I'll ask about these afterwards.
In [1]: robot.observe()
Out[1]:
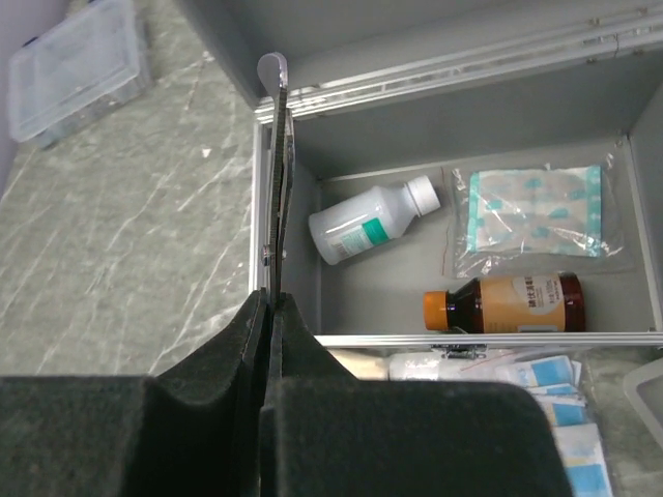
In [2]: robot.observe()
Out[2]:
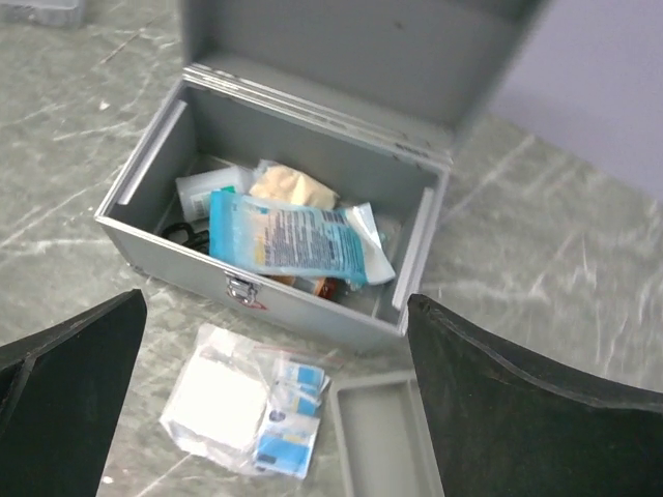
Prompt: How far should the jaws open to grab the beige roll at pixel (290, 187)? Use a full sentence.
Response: To fit around the beige roll at pixel (290, 187), the fingers should spread 3.5 cm.

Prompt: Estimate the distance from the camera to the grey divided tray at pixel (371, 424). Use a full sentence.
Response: Looking through the camera, the grey divided tray at pixel (371, 424) is about 41.3 cm away.

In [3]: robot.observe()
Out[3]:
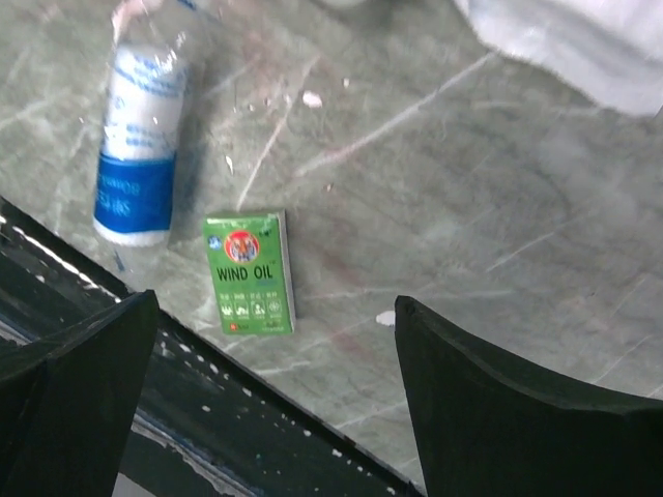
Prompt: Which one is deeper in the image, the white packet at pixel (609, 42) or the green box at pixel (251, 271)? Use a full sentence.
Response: Of the green box at pixel (251, 271) and the white packet at pixel (609, 42), the more remote from the camera is the green box.

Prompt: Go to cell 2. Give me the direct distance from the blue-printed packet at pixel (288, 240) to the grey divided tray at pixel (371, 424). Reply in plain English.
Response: Straight-line distance, the blue-printed packet at pixel (288, 240) to the grey divided tray at pixel (371, 424): 18.7 cm.

